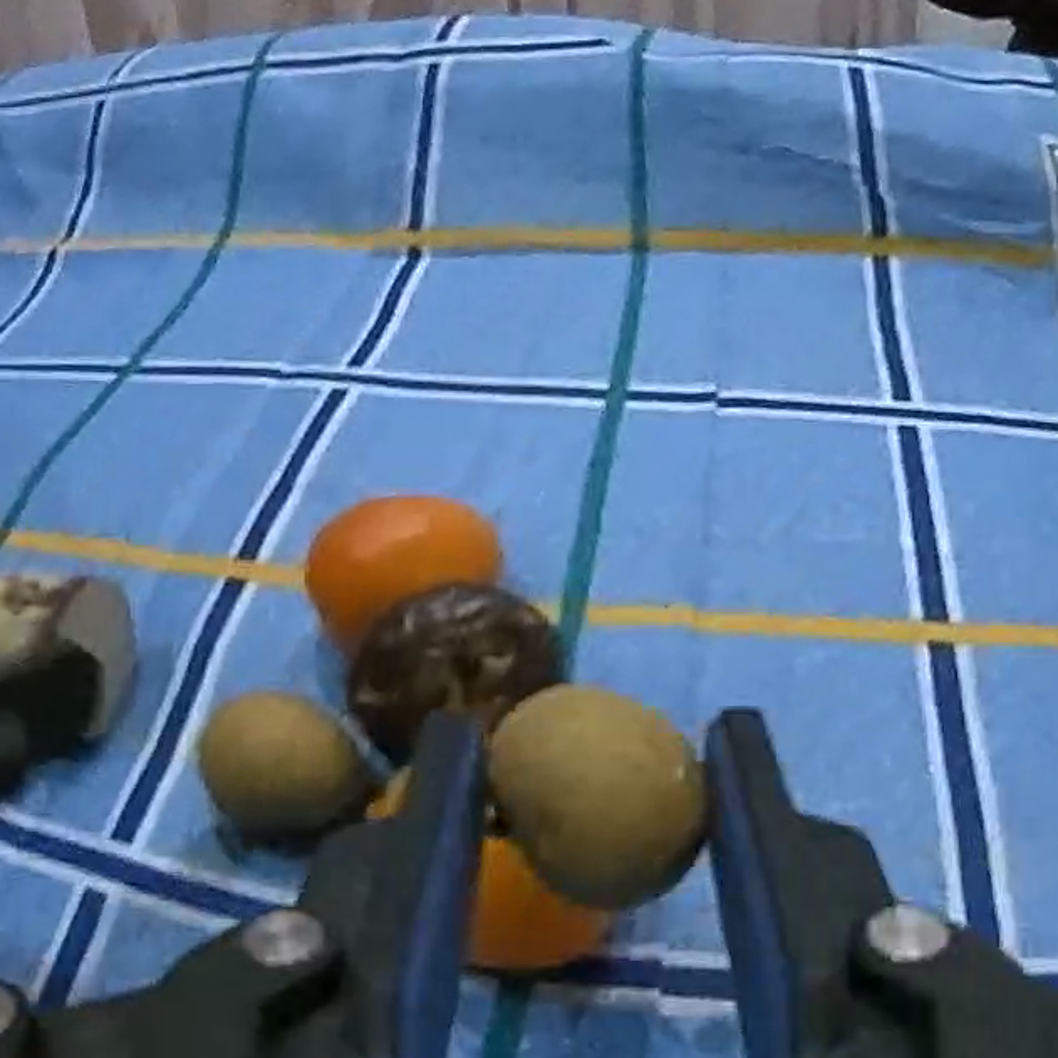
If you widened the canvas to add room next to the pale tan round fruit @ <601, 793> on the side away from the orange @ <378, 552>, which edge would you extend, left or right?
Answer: Right.
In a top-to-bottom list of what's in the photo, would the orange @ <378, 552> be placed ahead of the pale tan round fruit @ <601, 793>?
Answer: Yes.
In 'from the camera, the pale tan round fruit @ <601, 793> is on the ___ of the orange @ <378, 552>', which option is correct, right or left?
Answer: Right.
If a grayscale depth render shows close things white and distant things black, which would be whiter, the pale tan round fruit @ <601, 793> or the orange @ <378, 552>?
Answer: The pale tan round fruit.
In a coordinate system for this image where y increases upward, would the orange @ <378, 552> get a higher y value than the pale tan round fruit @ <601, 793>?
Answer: Yes.
